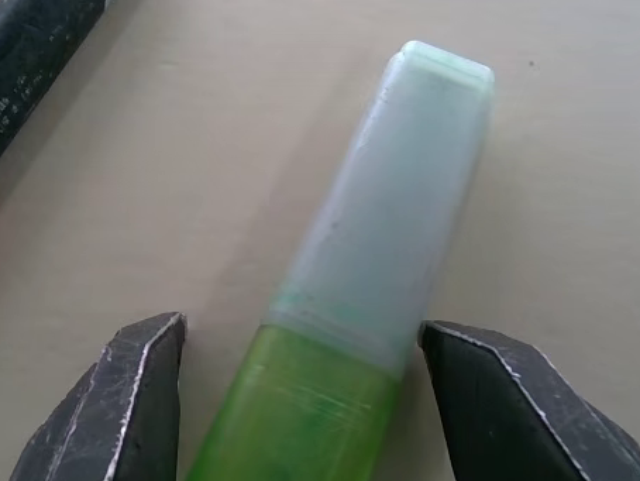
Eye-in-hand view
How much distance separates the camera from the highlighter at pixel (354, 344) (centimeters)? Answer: 9.2 cm or so.
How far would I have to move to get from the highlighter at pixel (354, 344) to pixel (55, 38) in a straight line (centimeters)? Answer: ~9.3 cm
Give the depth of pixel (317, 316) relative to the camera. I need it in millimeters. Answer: 89 mm.
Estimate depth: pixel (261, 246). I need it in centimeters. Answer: 11.6 cm from the camera.
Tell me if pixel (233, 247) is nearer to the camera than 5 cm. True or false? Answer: false
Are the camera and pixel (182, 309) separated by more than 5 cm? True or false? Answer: true
